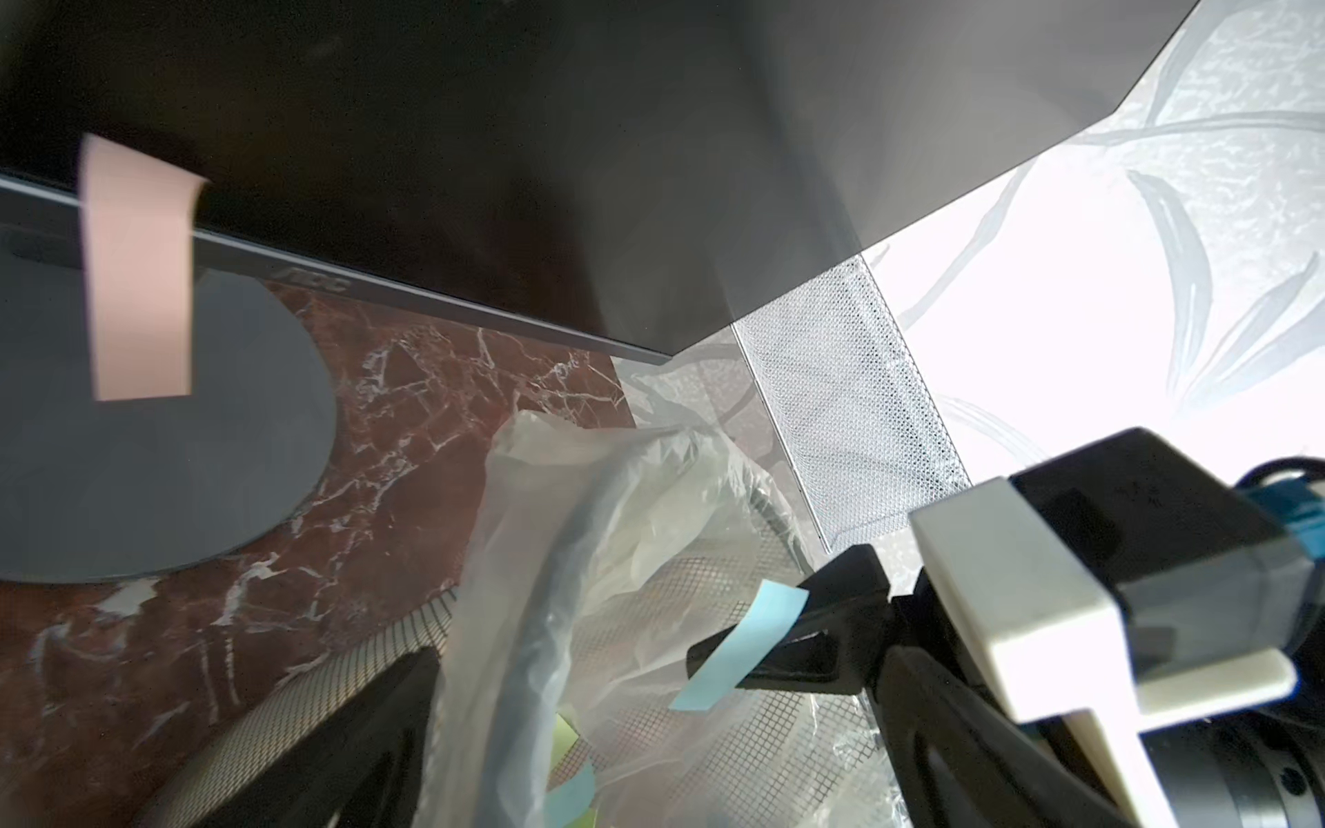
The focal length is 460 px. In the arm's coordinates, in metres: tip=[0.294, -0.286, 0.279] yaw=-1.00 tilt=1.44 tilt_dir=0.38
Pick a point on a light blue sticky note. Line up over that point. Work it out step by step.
Light blue sticky note: at (780, 602)
Where the gripper would land: below the picture
Offset right in the picture ≈ 0.065 m
Offset up in the picture ≈ 0.042 m
Picture right, in the arm's axes = (cos(yaw), sin(yaw)) = (cos(-1.00), sin(-1.00)) = (0.540, -0.841)
Picture up, in the arm's axes = (-sin(yaw), cos(yaw)) = (0.841, 0.540)
Move = offset right × picture right + offset up × picture up = 0.065 × (0.540, -0.841) + 0.042 × (0.841, 0.540) = (0.070, -0.032) m
Target = tip + move = (0.294, -0.286) + (0.070, -0.032) = (0.364, -0.318) m
Distance to move = √(0.070² + (-0.032)²) = 0.077 m
Already lined up (within 0.02 m)? 0.077 ≥ 0.02, so no
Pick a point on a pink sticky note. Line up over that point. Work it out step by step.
Pink sticky note: at (135, 194)
Where the gripper would land: below the picture
Offset right in the picture ≈ -0.130 m
Offset up in the picture ≈ 0.085 m
Picture right, in the arm's axes = (cos(yaw), sin(yaw)) = (cos(-1.00), sin(-1.00)) = (0.540, -0.841)
Picture up, in the arm's axes = (-sin(yaw), cos(yaw)) = (0.841, 0.540)
Move = offset right × picture right + offset up × picture up = -0.130 × (0.540, -0.841) + 0.085 × (0.841, 0.540) = (0.001, 0.155) m
Target = tip + move = (0.294, -0.286) + (0.001, 0.155) = (0.295, -0.131) m
Distance to move = √(0.001² + 0.155²) = 0.155 m
Already lined up (within 0.02 m)? 0.155 ≥ 0.02, so no
